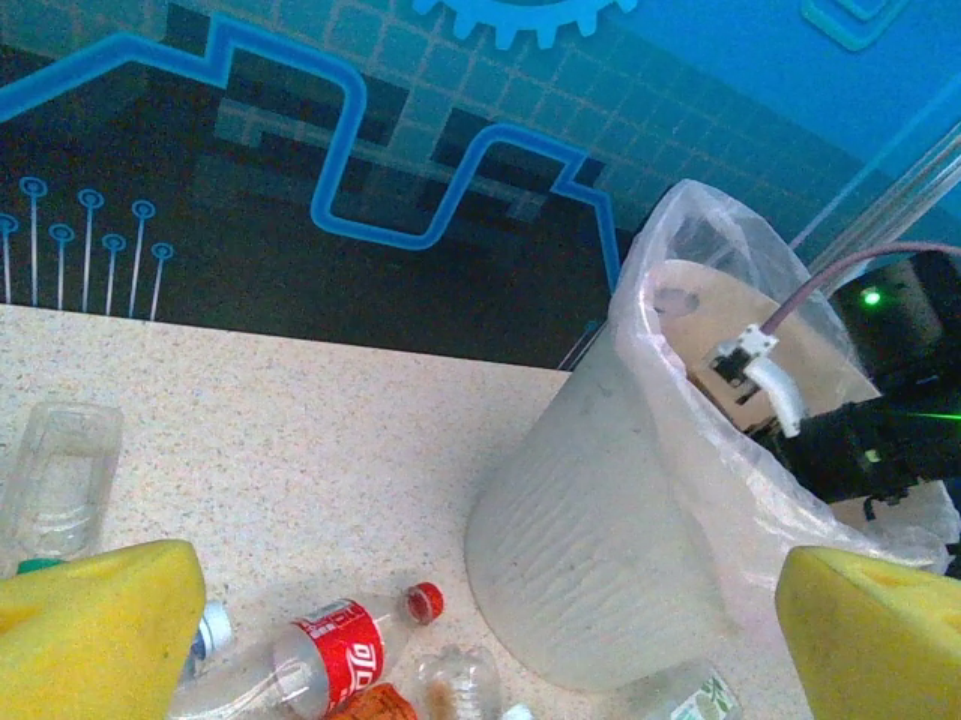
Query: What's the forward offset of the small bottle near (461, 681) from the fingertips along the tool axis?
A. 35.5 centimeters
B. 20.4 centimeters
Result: B.
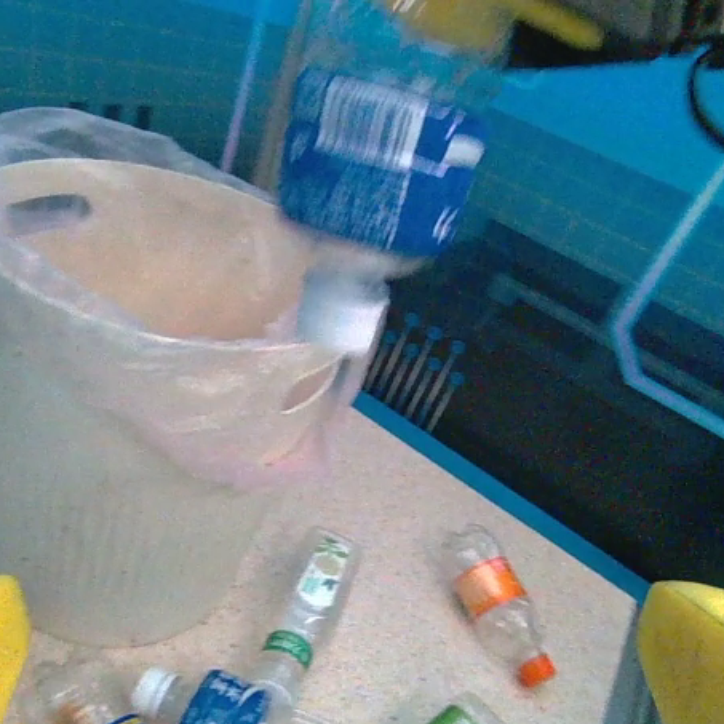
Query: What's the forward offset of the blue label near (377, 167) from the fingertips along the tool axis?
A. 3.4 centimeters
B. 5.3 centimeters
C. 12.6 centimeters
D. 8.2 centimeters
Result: C.
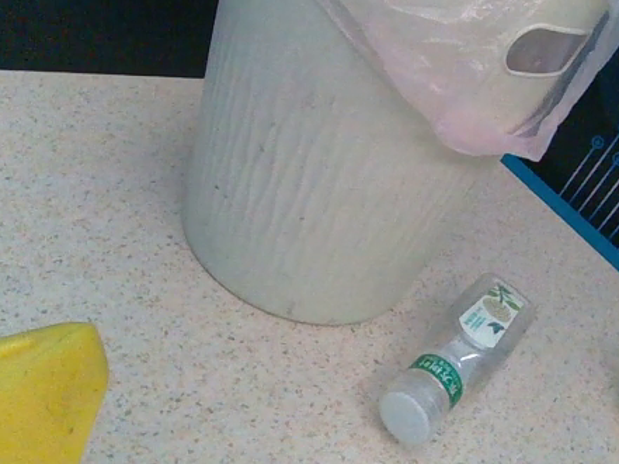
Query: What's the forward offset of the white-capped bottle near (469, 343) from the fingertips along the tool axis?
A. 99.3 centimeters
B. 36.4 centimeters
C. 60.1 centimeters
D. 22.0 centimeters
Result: D.
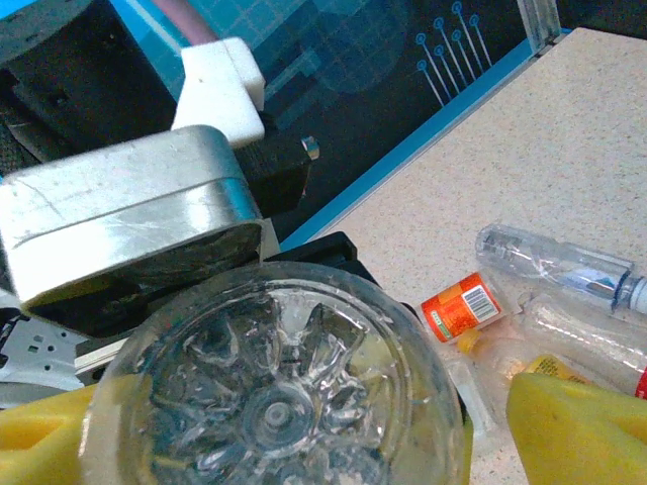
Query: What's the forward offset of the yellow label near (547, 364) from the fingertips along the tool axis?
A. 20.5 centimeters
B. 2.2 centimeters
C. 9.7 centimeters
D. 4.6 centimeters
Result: A.
